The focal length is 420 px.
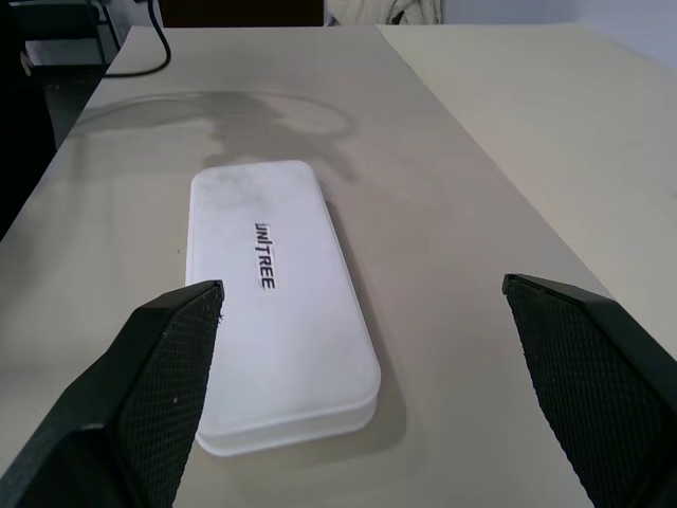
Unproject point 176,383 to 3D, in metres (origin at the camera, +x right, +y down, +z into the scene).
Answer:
(-0.027, 0.022, 0.071)

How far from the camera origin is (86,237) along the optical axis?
27.1 centimetres

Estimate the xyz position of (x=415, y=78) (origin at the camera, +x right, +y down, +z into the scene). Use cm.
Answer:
(10.0, -21.7, 50.8)

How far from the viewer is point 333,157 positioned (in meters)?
0.362

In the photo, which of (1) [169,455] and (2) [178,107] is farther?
(2) [178,107]

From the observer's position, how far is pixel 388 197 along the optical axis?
1.046 feet

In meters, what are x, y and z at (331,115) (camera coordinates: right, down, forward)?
(-0.002, -0.140, 0.418)

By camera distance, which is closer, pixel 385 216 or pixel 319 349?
pixel 319 349

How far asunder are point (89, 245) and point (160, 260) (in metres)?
0.049

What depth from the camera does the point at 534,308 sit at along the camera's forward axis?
8.9cm

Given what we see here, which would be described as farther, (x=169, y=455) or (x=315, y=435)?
(x=315, y=435)

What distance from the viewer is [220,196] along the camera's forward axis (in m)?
0.274

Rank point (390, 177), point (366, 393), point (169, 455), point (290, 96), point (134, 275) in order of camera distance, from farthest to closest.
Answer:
point (290, 96)
point (390, 177)
point (134, 275)
point (366, 393)
point (169, 455)

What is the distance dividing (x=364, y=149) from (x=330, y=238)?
0.156 m

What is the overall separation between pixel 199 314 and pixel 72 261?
0.707ft

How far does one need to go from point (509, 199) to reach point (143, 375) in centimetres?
31.5

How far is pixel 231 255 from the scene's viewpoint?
0.235 m

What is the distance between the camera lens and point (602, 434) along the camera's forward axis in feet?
0.218

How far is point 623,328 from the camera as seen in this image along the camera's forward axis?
67 mm

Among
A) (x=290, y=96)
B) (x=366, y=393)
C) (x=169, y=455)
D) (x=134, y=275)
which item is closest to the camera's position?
(x=169, y=455)

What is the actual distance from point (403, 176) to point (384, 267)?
0.112 metres

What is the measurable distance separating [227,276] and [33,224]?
0.159m

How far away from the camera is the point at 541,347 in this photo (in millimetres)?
85
